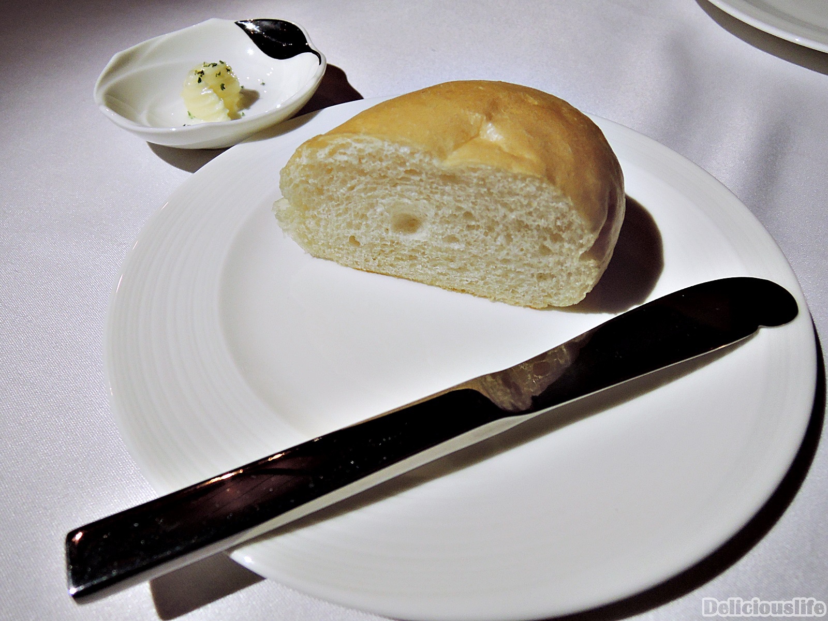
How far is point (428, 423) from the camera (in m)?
0.123
